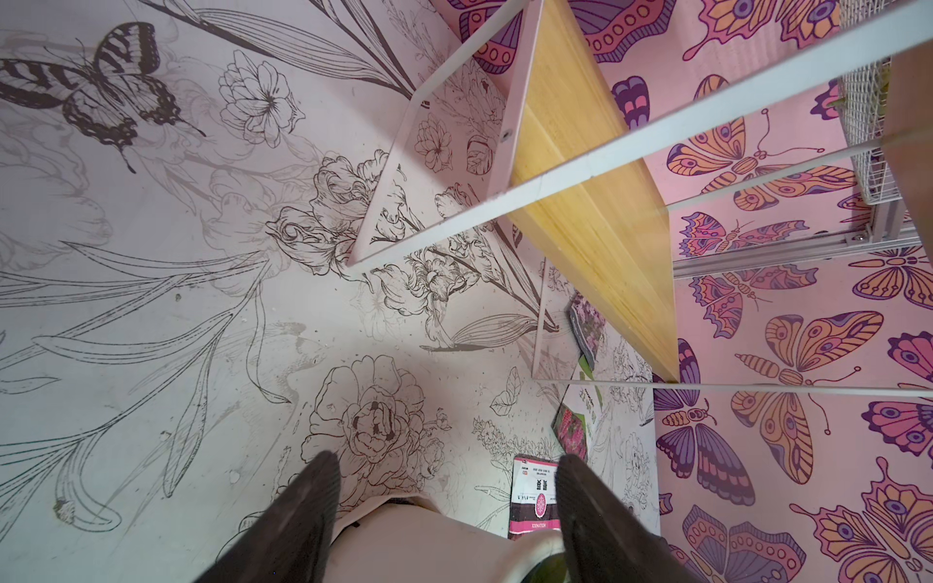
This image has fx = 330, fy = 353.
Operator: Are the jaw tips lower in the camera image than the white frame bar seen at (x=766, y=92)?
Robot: yes
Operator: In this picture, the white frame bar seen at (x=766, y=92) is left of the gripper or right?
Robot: right
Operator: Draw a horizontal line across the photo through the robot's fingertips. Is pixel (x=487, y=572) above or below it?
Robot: below
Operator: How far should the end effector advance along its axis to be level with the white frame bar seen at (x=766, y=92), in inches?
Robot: 1.8
